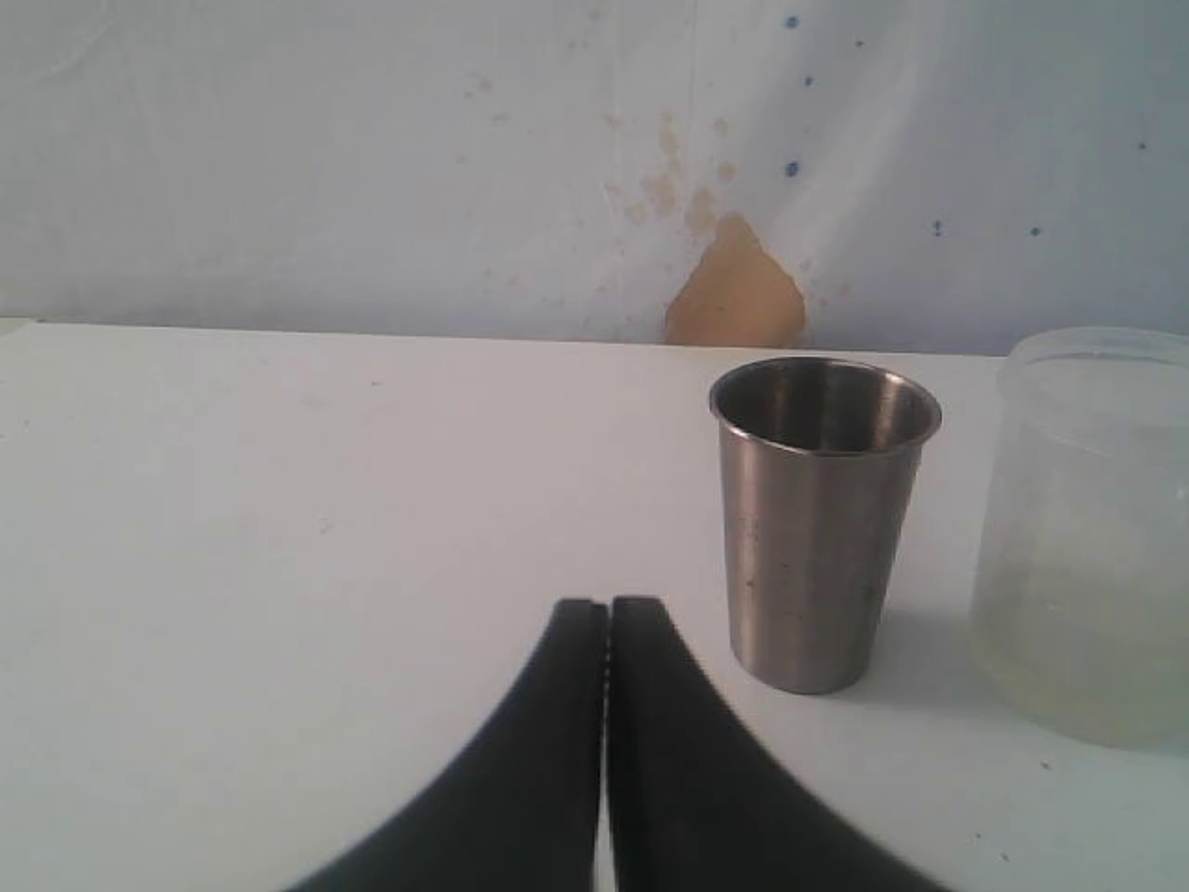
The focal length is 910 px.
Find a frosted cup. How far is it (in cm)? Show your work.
Pixel: (1080, 614)
Endpoints: (1079, 329), (1079, 736)
Apparent size = 736 - 329 = 407 px
Real size ~ 16.2 cm
Depth = focal length * real size / apparent size = 910 * 16.2 / 407 = 36.2 cm
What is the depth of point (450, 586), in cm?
45.3
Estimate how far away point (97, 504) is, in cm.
52.5
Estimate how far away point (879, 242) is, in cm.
71.8
